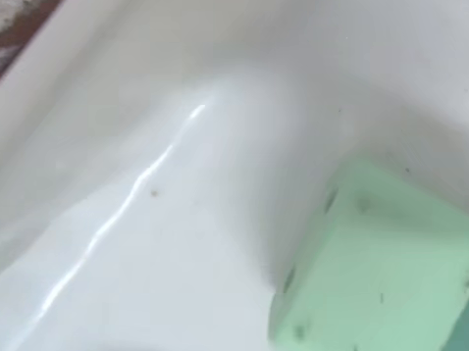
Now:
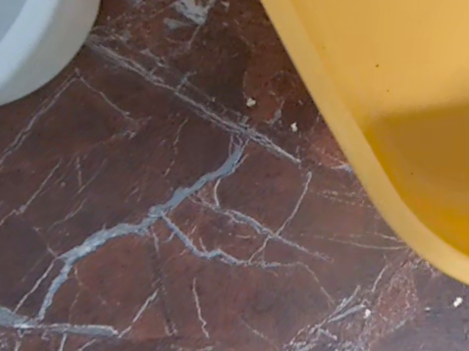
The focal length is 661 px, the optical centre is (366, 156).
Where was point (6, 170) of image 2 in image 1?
out of view
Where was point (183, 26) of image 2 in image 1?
out of view
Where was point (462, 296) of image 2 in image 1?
out of view
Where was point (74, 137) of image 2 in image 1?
out of view
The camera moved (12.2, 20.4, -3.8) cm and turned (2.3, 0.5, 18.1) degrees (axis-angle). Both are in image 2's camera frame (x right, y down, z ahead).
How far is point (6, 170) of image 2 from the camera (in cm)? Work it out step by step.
Match in image 1: out of view, so can't triangulate
Depth by eye ≈ 20.1 cm
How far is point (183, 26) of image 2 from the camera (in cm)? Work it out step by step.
Match in image 1: out of view, so can't triangulate
Depth by eye ≈ 20.7 cm
